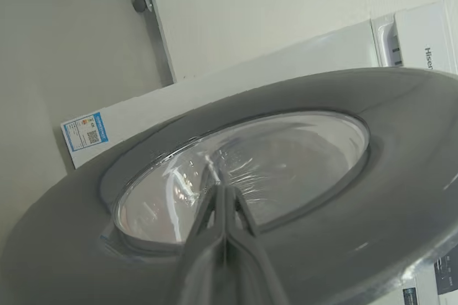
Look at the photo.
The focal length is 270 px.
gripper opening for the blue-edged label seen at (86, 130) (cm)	7
